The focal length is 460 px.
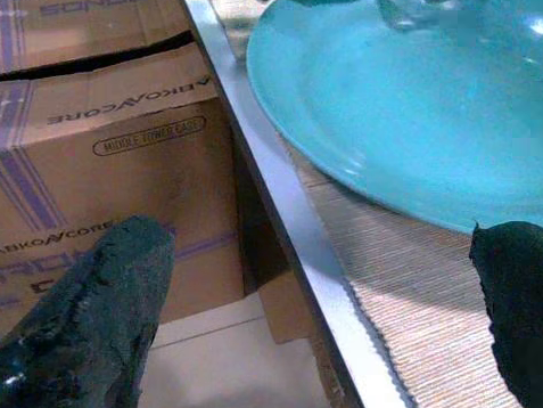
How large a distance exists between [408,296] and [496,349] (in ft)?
0.31

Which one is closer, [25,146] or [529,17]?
[529,17]

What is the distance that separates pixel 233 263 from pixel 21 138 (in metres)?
0.40

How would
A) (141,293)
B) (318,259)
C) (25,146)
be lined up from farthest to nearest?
(25,146) → (318,259) → (141,293)

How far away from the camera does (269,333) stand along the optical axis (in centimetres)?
85.2

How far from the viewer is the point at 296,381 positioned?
2.656 ft

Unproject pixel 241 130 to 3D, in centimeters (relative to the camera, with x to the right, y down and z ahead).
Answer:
(-1.6, -3.9, 24.7)

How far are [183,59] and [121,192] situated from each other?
18.7 cm

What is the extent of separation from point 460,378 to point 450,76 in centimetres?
17.2

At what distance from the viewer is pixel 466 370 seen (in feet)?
0.54

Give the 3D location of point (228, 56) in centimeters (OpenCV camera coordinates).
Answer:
(-2.7, -9.2, 29.0)

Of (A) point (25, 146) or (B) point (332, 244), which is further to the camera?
(A) point (25, 146)

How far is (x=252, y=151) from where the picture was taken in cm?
23.7

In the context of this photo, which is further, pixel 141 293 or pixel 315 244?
pixel 315 244

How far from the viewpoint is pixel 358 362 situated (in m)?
0.17

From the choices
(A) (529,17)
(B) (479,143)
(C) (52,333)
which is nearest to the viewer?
(C) (52,333)

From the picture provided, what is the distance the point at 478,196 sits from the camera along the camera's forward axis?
20.3 centimetres

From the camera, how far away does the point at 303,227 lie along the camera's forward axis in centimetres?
20.7

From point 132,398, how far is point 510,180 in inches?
7.56

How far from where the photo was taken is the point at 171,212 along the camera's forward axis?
65.2cm

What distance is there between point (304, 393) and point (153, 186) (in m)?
0.45

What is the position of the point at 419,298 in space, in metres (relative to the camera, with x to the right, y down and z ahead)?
(0.059, 0.038, 0.182)

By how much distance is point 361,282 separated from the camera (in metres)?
0.19
